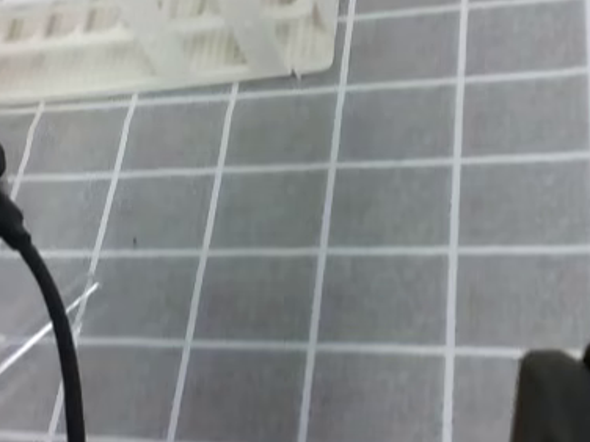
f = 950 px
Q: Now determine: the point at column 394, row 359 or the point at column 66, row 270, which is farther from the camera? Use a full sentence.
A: Comparing how far the point at column 394, row 359 and the point at column 66, row 270 are from the camera, the farther is the point at column 66, row 270.
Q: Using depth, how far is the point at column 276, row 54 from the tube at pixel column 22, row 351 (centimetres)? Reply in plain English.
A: Straight-line distance, the point at column 276, row 54 to the tube at pixel column 22, row 351: 15.8 cm.
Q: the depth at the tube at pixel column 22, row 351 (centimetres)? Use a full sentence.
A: The camera is separated from the tube at pixel column 22, row 351 by 36.9 cm.
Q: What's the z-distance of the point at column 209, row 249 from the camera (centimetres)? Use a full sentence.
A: The point at column 209, row 249 lies at roughly 37.1 cm from the camera.
